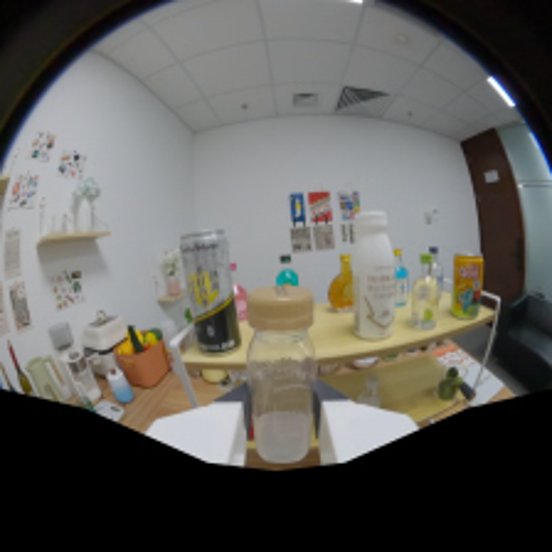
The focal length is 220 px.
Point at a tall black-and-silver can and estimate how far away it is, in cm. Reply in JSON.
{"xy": [210, 294], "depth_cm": 22.2}
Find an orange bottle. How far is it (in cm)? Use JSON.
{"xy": [341, 282], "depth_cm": 33.3}
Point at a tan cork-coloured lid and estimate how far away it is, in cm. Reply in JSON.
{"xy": [282, 309], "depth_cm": 9.3}
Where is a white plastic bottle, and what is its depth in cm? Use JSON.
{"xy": [373, 277], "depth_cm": 21.6}
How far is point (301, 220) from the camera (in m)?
1.983
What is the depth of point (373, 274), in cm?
21.5
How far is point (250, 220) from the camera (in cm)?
201.0
